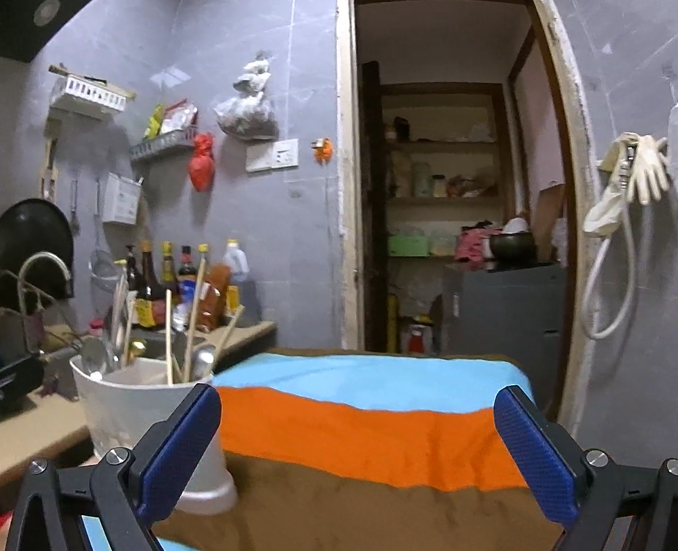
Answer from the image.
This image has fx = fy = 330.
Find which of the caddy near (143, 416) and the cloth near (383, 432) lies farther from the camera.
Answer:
The cloth, it's more distant.
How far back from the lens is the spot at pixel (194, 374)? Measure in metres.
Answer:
Depth: 0.259m.
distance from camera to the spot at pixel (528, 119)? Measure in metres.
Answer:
I'd estimate 1.520m.
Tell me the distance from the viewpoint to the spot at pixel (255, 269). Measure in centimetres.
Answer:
It's about 99.1cm away.
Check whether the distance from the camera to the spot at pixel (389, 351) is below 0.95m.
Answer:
no
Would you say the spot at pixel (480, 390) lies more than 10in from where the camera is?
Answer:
yes
